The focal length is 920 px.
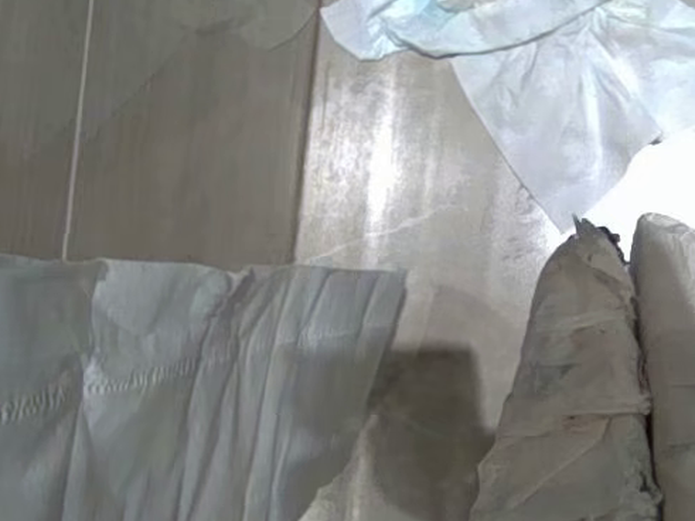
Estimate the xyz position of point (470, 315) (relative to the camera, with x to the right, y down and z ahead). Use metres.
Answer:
(0.085, 0.037, 0.621)

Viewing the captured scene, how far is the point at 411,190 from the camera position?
0.635m

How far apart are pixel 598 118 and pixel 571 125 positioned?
0.061 feet

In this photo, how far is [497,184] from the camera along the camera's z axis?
621 millimetres

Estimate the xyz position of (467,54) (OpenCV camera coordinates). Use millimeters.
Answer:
(82, -140, 622)

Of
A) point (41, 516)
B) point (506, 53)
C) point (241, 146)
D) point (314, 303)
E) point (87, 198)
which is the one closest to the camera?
point (41, 516)

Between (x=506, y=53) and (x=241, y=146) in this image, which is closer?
(x=241, y=146)

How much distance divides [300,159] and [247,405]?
39.0cm

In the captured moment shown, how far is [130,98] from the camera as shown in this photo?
0.413 metres

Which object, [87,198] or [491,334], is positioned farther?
[491,334]

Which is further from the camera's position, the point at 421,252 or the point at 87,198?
the point at 421,252

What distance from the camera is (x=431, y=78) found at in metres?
0.634

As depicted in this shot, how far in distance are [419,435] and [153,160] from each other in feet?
0.917

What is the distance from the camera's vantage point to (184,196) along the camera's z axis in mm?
475

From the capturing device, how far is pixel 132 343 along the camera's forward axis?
0.643ft

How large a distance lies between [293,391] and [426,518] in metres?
0.336

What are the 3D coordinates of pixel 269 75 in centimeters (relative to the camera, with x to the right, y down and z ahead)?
(-4.3, -11.0, 57.3)

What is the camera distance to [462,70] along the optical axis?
2.054 feet

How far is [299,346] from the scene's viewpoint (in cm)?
31.8

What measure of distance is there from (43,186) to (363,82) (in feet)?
1.061

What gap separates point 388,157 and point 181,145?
204 mm

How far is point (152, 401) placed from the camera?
0.685 ft

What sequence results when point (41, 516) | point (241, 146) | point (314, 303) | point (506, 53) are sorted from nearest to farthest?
point (41, 516), point (314, 303), point (241, 146), point (506, 53)
